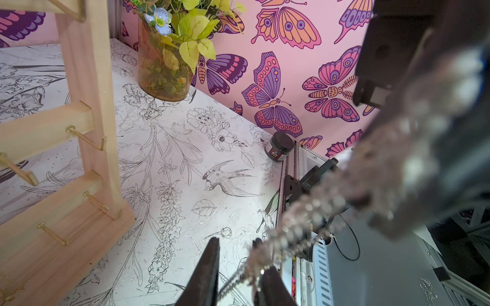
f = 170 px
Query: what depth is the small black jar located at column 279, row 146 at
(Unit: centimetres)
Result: It's about 49.1 centimetres away.
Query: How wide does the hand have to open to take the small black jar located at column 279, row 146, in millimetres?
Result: About 89 millimetres, judging by the image.
